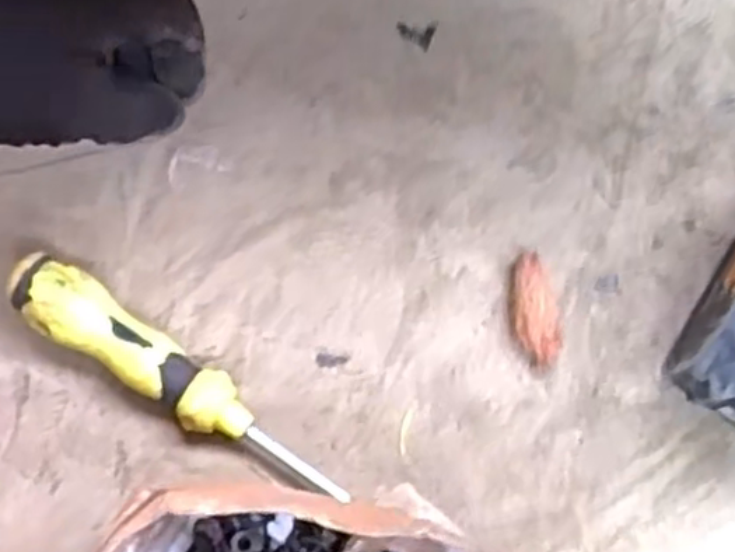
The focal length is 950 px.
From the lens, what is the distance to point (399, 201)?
1.439 feet

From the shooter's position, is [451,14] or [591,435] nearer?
[591,435]

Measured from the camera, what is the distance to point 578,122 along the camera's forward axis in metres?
0.46

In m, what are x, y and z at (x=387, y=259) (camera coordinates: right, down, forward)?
(0.009, -0.007, 0.434)

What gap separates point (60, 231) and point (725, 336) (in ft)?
0.96

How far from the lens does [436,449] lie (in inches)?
16.40

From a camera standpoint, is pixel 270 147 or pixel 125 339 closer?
pixel 125 339

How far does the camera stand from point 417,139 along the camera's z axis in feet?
1.47

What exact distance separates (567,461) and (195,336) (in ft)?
0.57

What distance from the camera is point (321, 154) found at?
44.6 centimetres

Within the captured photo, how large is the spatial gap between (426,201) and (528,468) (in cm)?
12.9

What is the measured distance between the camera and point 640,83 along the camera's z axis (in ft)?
1.50

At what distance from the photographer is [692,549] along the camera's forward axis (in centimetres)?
40.8

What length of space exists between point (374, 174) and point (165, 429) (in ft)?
0.49

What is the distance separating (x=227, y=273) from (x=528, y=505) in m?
0.17

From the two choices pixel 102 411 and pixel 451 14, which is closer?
pixel 102 411

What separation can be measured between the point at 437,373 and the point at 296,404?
2.53 inches

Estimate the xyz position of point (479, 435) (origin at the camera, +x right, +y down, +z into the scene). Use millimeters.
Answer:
(49, 70, 419)

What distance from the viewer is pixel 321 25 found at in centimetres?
46.3

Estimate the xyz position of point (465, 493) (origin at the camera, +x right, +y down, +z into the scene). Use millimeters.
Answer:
(43, 95, 413)

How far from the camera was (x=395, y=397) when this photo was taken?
42.0cm
